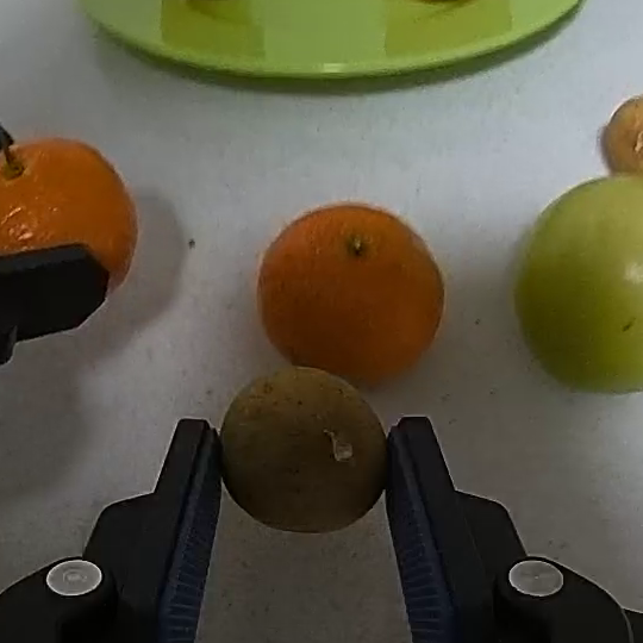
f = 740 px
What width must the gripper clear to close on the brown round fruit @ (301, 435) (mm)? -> Just about 25 mm.
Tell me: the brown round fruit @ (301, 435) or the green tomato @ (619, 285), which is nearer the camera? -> That would be the brown round fruit.
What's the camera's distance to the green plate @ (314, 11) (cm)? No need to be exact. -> It's roughly 26 cm from the lens.
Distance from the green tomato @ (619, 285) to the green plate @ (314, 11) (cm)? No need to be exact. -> That's roughly 17 cm.
